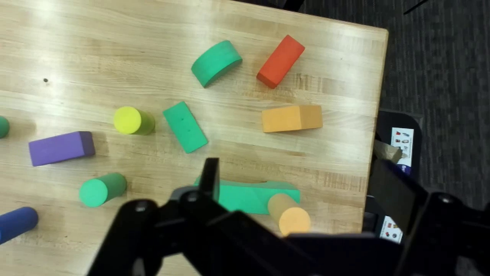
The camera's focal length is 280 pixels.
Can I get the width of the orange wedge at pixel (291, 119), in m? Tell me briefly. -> The breadth of the orange wedge at pixel (291, 119) is about 0.038 m.
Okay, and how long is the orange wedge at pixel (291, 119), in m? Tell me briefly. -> The longest measurement of the orange wedge at pixel (291, 119) is around 0.100 m.
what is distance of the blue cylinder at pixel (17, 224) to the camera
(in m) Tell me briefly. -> The range from the camera to the blue cylinder at pixel (17, 224) is 0.405 m.
